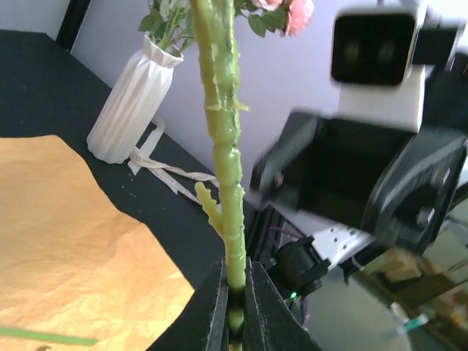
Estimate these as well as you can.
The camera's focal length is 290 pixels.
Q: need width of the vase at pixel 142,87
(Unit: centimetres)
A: Edge to edge, the vase at pixel 142,87 spans 7.7 cm.
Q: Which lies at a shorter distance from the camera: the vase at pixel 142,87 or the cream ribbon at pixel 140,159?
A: Between the vase at pixel 142,87 and the cream ribbon at pixel 140,159, the lens is nearest to the vase.
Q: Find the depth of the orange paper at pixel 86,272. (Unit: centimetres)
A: Along the camera's viewing axis, the orange paper at pixel 86,272 is 37.0 cm out.
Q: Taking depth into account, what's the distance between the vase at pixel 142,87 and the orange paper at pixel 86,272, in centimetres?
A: The real-world distance between the vase at pixel 142,87 and the orange paper at pixel 86,272 is approximately 28.7 cm.
